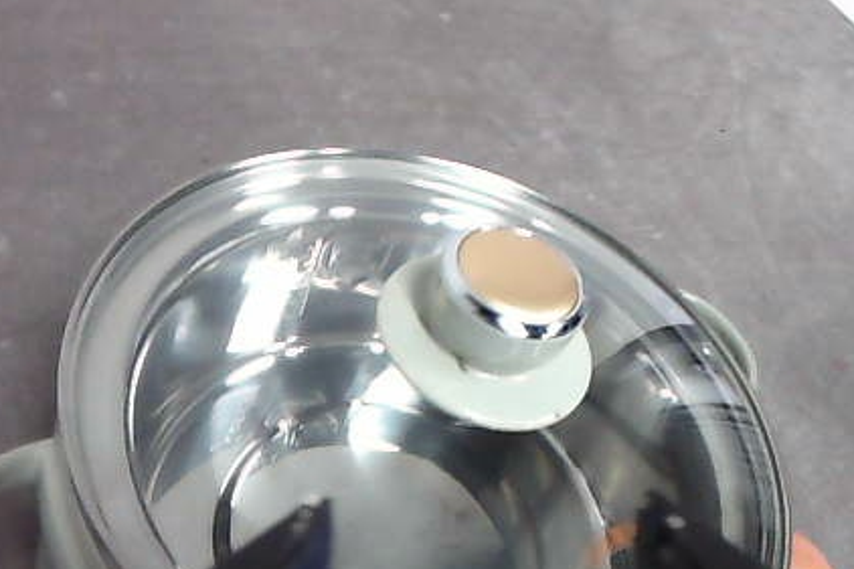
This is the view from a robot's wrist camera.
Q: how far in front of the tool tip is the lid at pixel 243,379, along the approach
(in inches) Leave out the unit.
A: 8.2
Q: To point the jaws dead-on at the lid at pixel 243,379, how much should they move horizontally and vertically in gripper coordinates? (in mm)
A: 93 left; 65 down
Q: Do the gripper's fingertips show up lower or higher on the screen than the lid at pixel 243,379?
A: lower
